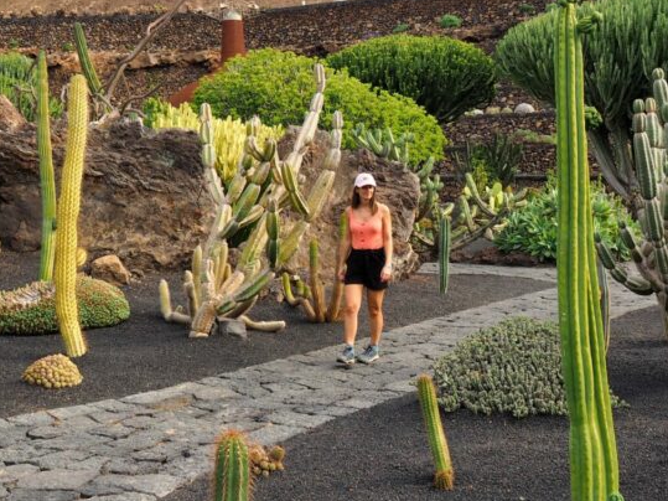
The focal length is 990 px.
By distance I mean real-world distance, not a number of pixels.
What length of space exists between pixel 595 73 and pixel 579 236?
14.5 metres

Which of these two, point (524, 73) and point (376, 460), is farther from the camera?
point (524, 73)

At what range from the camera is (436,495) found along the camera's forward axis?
4.33 metres

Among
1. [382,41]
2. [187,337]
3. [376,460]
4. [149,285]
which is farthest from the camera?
[382,41]

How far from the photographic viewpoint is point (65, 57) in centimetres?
3180

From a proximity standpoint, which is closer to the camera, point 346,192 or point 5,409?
point 5,409

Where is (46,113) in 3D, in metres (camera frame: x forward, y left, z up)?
(8.66, 2.50, 1.19)

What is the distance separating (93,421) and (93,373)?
1100mm

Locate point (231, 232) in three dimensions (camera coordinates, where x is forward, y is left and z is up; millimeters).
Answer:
(8126, 839, 148)

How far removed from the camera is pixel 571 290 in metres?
3.24

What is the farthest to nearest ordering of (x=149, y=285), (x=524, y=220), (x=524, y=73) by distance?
(x=524, y=73) → (x=524, y=220) → (x=149, y=285)

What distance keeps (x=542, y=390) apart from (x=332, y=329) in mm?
3380

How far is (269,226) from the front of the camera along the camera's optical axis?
7958mm

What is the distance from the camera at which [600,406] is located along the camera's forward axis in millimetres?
3348

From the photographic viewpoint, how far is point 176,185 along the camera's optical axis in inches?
430

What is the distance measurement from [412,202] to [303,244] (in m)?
1.68

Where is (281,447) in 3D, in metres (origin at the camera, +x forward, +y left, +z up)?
(5.08, 0.26, -1.00)

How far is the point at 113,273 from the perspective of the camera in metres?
10.1

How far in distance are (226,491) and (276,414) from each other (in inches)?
93.8

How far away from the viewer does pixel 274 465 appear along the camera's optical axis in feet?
15.7

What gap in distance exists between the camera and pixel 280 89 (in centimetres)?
1527

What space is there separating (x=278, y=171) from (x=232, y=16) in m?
23.2

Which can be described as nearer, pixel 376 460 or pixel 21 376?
pixel 376 460
